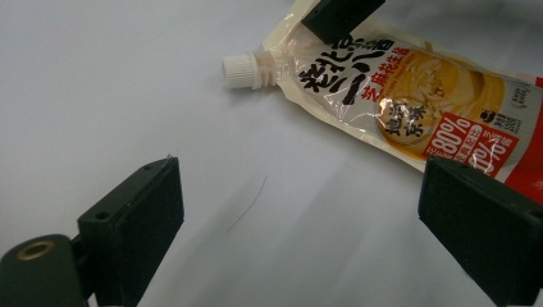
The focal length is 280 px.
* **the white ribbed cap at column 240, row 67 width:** 1.8 cm
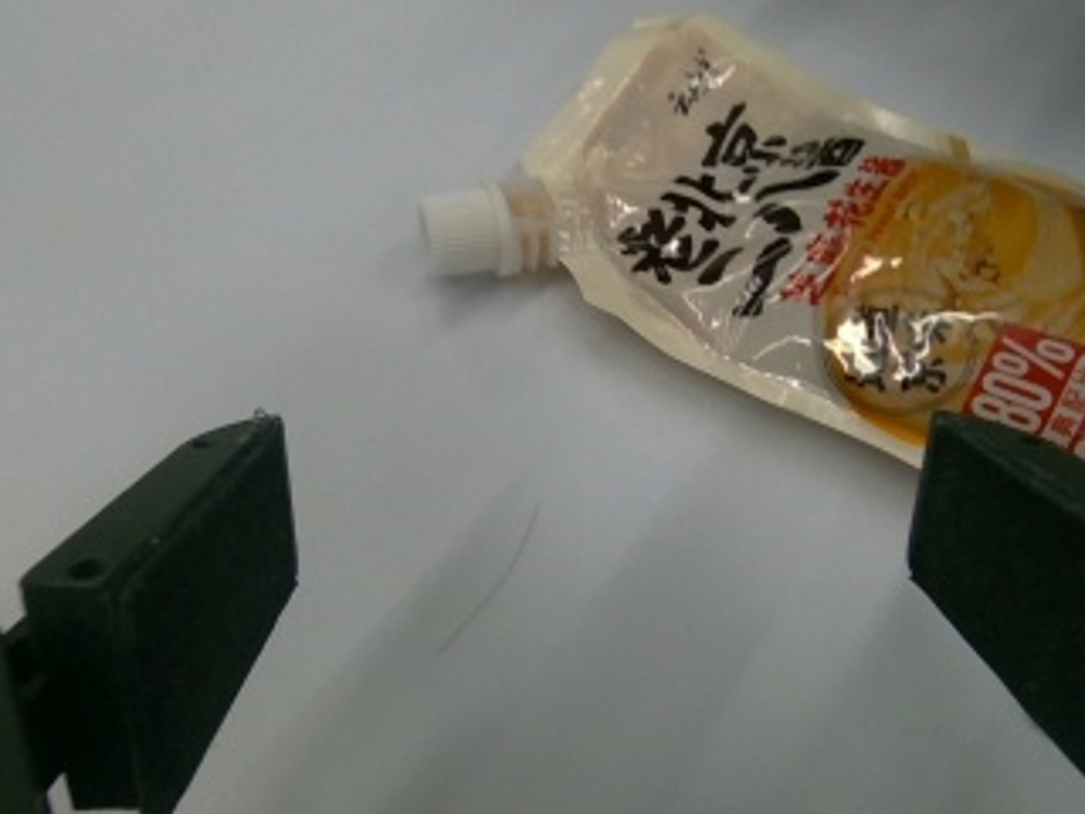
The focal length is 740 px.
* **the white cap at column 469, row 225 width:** 1.8 cm
